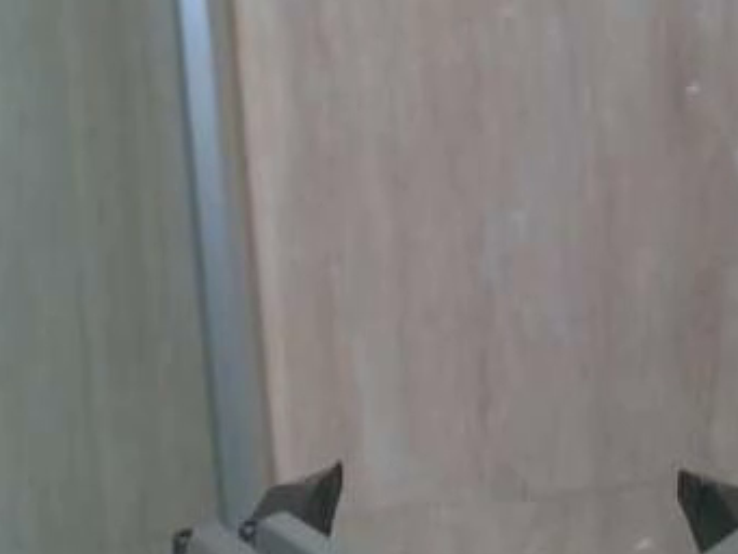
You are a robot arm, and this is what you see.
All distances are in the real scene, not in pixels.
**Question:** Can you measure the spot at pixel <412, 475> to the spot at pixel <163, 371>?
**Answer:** 20.9cm

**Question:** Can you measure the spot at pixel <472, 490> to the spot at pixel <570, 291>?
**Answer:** 14.5cm

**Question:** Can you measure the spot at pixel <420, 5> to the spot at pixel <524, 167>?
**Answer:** 13.6cm

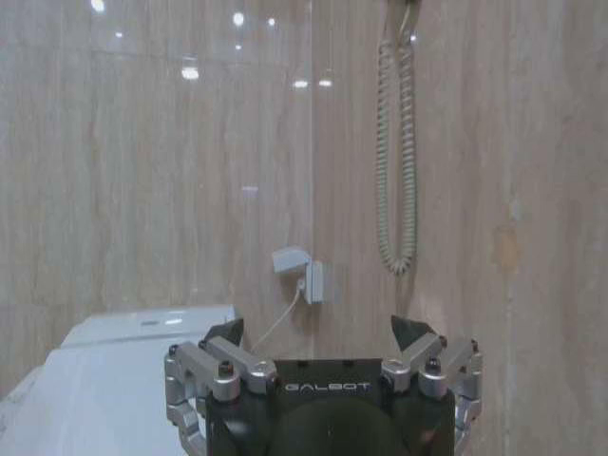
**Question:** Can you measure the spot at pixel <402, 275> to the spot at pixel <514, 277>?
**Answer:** 18.9cm

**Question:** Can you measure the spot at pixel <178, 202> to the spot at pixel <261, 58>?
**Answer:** 43.7cm

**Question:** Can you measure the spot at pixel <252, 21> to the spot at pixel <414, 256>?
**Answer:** 86.2cm

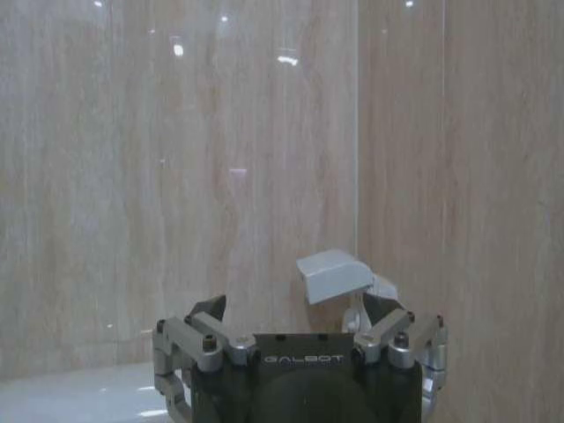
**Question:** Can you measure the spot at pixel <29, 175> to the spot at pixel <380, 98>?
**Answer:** 60.0cm

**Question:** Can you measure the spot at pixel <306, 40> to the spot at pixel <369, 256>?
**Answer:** 33.9cm

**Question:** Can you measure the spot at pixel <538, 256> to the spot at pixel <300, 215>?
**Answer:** 36.3cm

